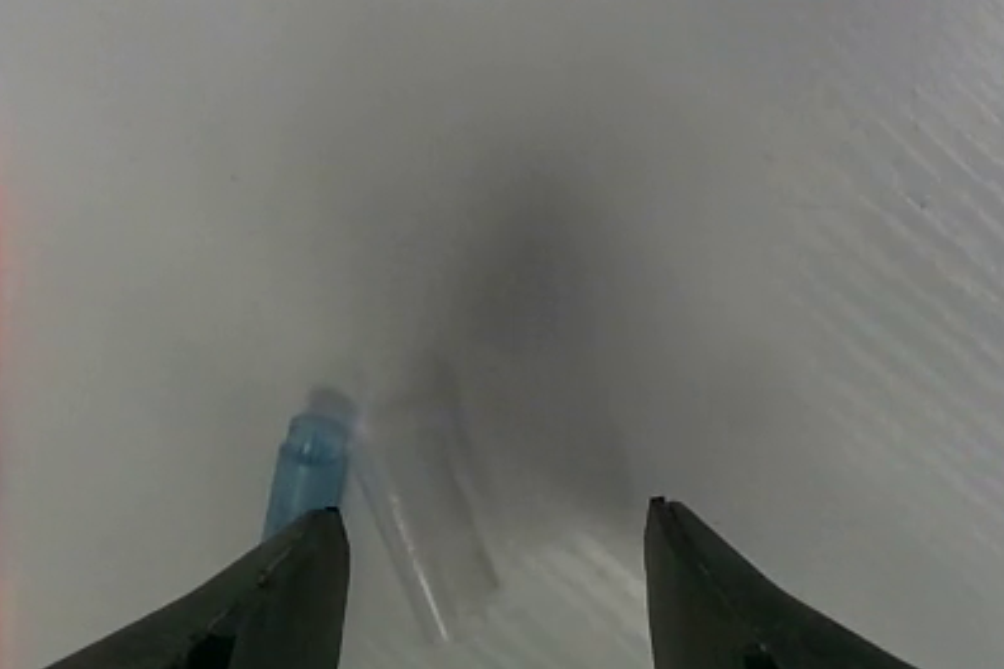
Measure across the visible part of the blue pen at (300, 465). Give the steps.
Physical size ~ 1.2 cm
Endpoints: (277, 461), (345, 474)
Size in the image = sqrt((345 - 277)**2 + (474 - 461)**2) = 69 px
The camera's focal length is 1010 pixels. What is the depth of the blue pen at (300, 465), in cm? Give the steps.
Distance from the camera = focal length * physical size / size in the image = 1010 * 1.2 / 69 = 17.6 cm
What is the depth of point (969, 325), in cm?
14.3
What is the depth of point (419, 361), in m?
0.17
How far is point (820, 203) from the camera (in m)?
0.14
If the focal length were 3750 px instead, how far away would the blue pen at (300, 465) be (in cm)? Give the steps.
Distance from the camera = focal length * physical size / size in the image = 3750 * 1.2 / 69 = 65.2 cm
